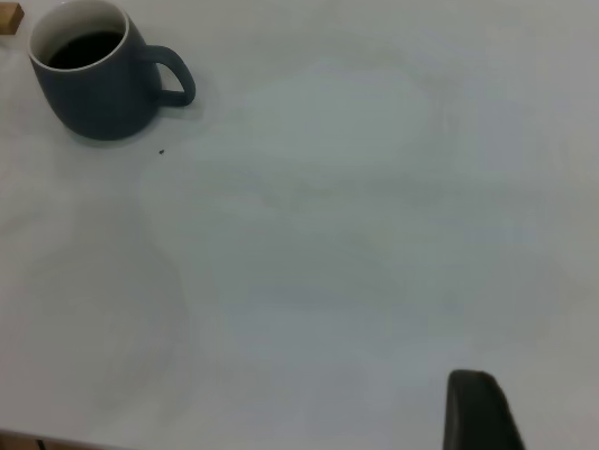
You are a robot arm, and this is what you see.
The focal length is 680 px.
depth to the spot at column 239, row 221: 56.1 cm
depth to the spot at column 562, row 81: 61.2 cm
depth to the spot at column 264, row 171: 58.3 cm
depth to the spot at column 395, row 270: 53.0 cm
